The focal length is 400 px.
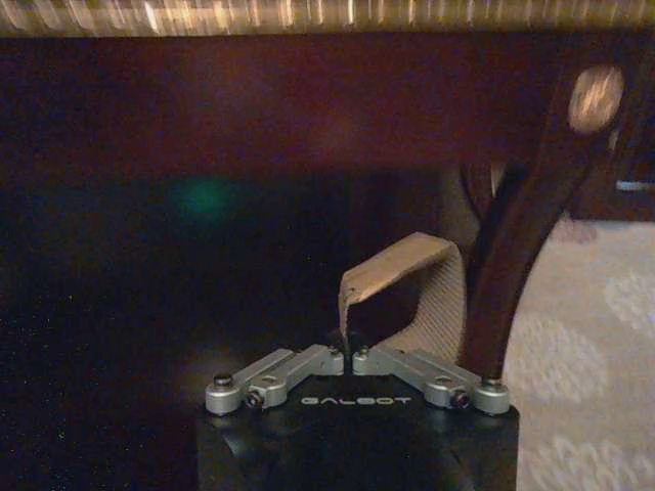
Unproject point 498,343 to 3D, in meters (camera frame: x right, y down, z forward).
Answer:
(0.230, 0.124, 0.522)

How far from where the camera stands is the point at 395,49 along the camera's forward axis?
289 millimetres

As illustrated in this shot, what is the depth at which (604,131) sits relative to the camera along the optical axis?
1.119 ft

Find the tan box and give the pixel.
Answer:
(415, 292)

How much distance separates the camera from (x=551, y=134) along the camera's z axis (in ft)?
1.13

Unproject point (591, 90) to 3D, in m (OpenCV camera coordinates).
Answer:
(0.219, -0.130, 0.324)

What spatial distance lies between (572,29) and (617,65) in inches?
2.56

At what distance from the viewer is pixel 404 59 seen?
0.29 m

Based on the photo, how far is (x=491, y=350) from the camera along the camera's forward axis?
20.71 inches

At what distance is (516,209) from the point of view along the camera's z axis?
406 mm

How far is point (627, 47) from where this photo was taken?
30.8 cm

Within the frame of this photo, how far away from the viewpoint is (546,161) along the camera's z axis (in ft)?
1.17
